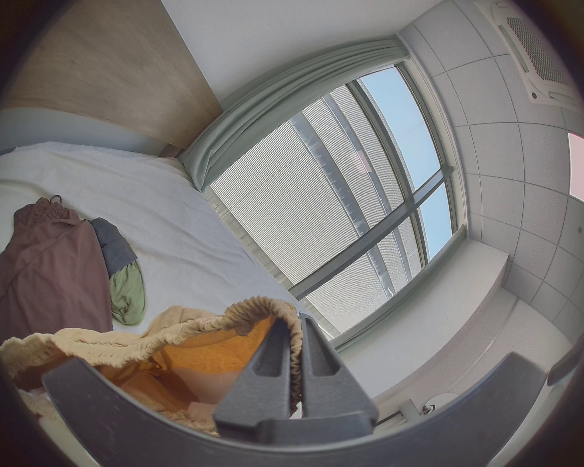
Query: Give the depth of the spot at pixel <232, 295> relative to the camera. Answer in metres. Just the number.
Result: 0.66
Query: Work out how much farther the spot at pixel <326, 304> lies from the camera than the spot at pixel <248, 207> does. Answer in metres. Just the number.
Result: 0.37
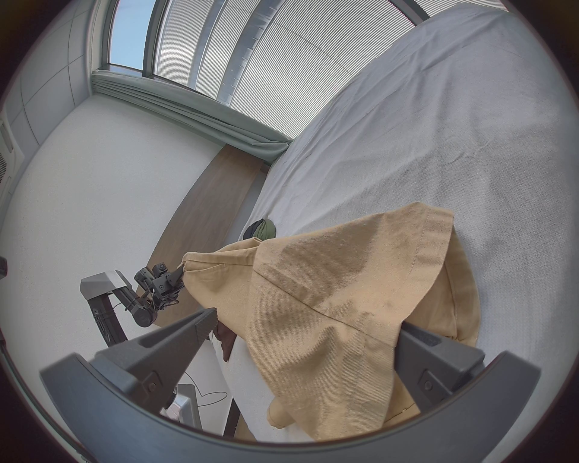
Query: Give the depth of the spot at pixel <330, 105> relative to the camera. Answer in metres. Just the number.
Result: 0.71
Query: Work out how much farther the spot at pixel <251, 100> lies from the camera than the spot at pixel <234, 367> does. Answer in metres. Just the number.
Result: 0.63
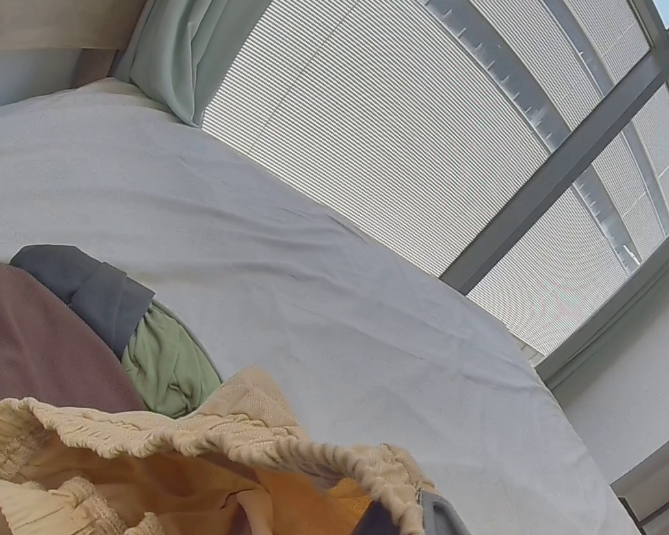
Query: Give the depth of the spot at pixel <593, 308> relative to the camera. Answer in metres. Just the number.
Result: 1.70
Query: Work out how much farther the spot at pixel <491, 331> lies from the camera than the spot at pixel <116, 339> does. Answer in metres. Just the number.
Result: 1.04
